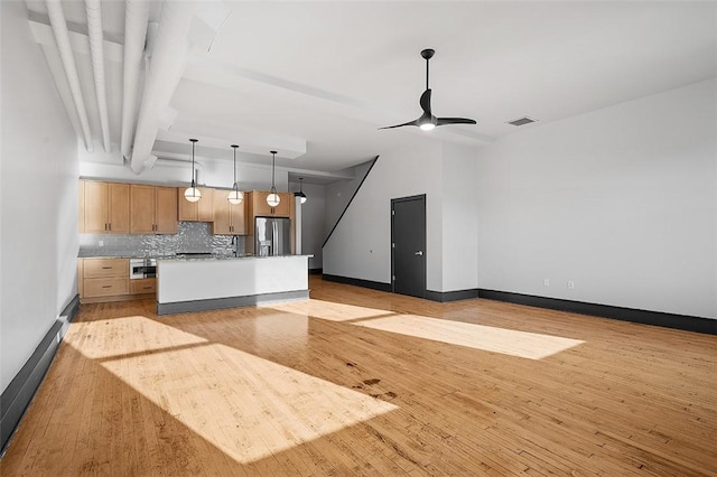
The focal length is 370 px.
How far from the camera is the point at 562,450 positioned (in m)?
2.11

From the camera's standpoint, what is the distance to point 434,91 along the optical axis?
4.95 meters

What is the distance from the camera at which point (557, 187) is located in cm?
631

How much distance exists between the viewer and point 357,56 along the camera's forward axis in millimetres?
3965

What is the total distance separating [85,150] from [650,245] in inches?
396

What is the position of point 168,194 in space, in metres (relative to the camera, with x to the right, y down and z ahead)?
(-4.16, -0.97, 8.09)

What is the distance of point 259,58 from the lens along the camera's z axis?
13.1ft

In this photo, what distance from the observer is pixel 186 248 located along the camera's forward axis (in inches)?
339

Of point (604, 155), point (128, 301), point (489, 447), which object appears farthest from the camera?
point (128, 301)

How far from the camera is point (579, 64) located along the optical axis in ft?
13.8

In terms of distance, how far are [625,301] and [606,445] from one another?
4153mm

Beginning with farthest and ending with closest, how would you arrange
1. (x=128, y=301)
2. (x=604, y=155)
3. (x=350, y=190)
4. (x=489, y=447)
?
1. (x=350, y=190)
2. (x=128, y=301)
3. (x=604, y=155)
4. (x=489, y=447)

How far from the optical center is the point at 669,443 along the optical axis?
7.21 feet

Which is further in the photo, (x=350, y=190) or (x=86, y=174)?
(x=350, y=190)

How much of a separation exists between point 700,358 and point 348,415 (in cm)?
374

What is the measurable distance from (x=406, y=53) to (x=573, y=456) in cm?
374

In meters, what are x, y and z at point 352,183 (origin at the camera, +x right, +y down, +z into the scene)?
(-0.19, -1.70, 11.32)

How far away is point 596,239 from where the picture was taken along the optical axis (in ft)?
19.0

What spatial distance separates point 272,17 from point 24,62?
6.62 feet

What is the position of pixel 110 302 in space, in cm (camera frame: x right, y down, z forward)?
(-477, 124, 711)

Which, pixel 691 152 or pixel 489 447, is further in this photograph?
pixel 691 152

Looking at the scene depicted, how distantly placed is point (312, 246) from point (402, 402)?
401 inches

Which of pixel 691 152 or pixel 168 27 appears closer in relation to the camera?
pixel 168 27
